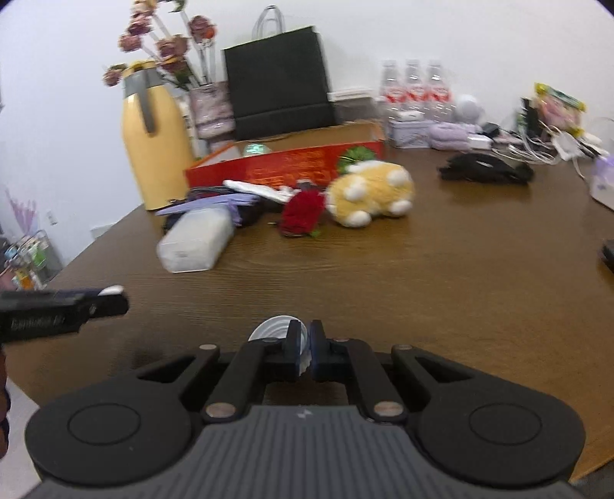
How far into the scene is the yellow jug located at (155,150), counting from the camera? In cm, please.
The depth is 46.1 cm.
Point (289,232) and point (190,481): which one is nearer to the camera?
Point (190,481) is the nearer one.
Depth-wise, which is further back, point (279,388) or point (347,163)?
Point (347,163) is more distant.
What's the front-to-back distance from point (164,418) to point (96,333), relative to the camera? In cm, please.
Something like 17.6 cm.
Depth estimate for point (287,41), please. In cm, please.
That's 52.6 cm.
